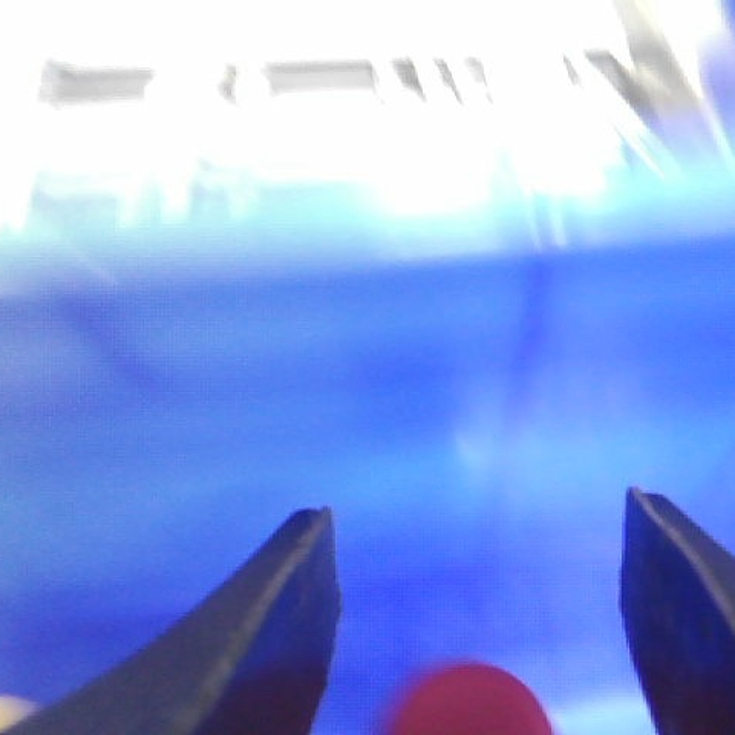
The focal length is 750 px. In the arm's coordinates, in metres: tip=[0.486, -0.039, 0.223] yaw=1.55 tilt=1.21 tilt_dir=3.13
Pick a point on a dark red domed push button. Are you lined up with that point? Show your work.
Dark red domed push button: pixel (463, 697)
Spot straight below the gripper: (492, 726)
Gap right in the image ≈ -0.006 m
Gap up in the image ≈ 0.006 m
Image right, in the arm's axes = (cos(yaw), sin(yaw)) = (cos(1.55), sin(1.55)) = (0.021, 1.000)
Image up, in the arm's axes = (-sin(yaw), cos(yaw)) = (-1.000, 0.021)
Move = gap right × image right + gap up × image up = -0.006 × (0.021, 1.000) + 0.006 × (-1.000, 0.021) = (-0.006, -0.006) m
New position = tip + move = (0.486, -0.039) + (-0.006, -0.006) = (0.480, -0.045) m
Distance to move = √((-0.006)² + (-0.006)²) = 0.008 m
Lined up (within 0.02 m)? 0.008 < 0.02, so yes
